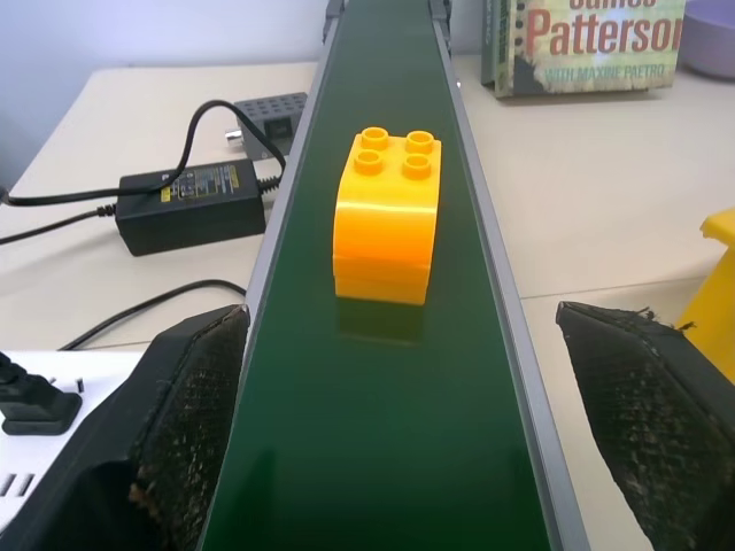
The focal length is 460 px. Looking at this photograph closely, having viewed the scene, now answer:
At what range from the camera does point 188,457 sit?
6.7cm

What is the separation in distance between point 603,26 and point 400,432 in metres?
0.458

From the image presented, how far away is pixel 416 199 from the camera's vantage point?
145 millimetres

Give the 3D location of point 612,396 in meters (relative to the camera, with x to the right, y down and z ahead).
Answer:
(0.043, 0.021, 0.079)

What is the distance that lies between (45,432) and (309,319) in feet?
0.411

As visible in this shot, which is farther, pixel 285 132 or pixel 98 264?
pixel 285 132

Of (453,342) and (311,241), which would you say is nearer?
(453,342)

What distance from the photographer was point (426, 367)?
0.473 ft

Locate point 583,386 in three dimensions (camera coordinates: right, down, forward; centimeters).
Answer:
(4.3, 2.2, 9.0)

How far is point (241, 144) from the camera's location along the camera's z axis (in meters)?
0.394

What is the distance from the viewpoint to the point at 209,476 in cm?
7.4

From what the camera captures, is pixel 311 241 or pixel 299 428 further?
pixel 311 241

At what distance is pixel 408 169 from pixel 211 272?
18.3 centimetres

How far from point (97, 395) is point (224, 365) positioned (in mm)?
149

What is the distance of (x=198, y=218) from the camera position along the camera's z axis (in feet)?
0.975

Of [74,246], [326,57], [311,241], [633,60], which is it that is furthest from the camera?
[633,60]

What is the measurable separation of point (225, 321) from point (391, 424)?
64 mm

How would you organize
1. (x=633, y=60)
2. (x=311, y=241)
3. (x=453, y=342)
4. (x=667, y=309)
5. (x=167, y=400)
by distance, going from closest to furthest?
1. (x=167, y=400)
2. (x=453, y=342)
3. (x=311, y=241)
4. (x=667, y=309)
5. (x=633, y=60)

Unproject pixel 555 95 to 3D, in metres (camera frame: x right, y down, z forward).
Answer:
(0.193, -0.187, 0.462)

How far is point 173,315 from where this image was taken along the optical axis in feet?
0.869

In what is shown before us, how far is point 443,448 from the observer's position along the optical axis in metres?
0.124

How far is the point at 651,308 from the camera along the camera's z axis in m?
0.258

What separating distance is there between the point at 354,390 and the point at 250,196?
7.78 inches
